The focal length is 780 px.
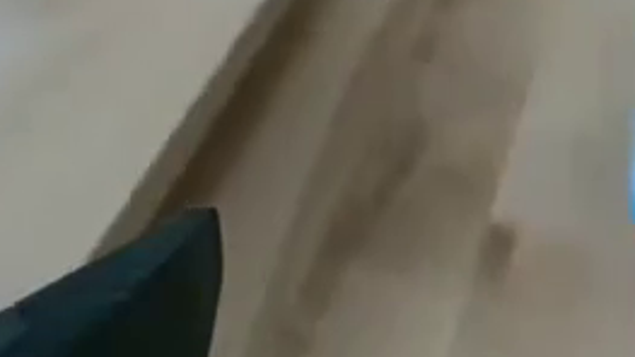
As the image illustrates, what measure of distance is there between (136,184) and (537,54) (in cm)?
14.2

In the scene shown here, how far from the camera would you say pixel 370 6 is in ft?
0.945

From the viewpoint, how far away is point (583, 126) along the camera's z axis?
0.773 ft

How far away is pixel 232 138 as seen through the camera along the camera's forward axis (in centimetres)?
25.8

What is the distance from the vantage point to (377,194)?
0.233m

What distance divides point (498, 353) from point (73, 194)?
110 millimetres

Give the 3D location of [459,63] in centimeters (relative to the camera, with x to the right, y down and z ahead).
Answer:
(4.9, -3.9, 26.1)

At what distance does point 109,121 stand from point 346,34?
0.105 meters

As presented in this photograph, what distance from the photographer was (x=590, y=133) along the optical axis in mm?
233

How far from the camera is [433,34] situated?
0.273 metres

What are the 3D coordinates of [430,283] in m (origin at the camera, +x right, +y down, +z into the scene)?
(0.031, 0.028, 0.212)

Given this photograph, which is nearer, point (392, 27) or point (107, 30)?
point (107, 30)

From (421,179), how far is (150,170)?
0.082 m

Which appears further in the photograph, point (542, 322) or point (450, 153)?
point (450, 153)

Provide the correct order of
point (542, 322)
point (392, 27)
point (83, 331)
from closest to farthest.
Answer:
1. point (83, 331)
2. point (542, 322)
3. point (392, 27)

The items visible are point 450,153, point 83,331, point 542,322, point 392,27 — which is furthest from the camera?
point 392,27

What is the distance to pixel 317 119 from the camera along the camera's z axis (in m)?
0.257

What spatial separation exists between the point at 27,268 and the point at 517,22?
178 mm

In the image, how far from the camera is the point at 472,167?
0.765 feet

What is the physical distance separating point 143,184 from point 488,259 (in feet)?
0.305

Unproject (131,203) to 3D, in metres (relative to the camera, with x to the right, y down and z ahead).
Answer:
(-0.043, 0.006, 0.190)

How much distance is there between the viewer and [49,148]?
0.202 metres
